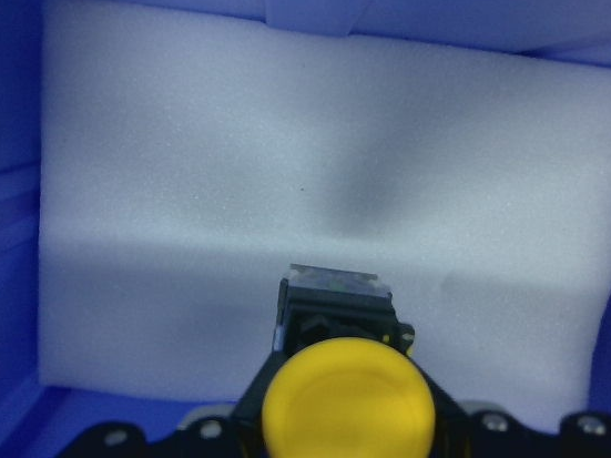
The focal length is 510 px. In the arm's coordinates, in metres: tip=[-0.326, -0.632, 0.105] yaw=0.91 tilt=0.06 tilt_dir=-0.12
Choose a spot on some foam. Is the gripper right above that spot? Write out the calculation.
Foam: at (221, 152)
Where the gripper would land: (320, 296)
Offset right in the picture ≈ -0.043 m
Offset up in the picture ≈ 0.067 m
Picture right, in the arm's axes = (cos(yaw), sin(yaw)) = (cos(0.91), sin(0.91)) = (0.614, 0.790)
Picture up, in the arm's axes = (-sin(yaw), cos(yaw)) = (-0.790, 0.614)
Move = offset right × picture right + offset up × picture up = -0.043 × (0.614, 0.790) + 0.067 × (-0.790, 0.614) = (-0.079, 0.007) m
Target = tip + move = (-0.326, -0.632) + (-0.079, 0.007) = (-0.405, -0.625) m
Distance to move = √((-0.079)² + 0.007²) = 0.079 m
Lined up (within 0.02 m)? 0.079 ≥ 0.02, so no
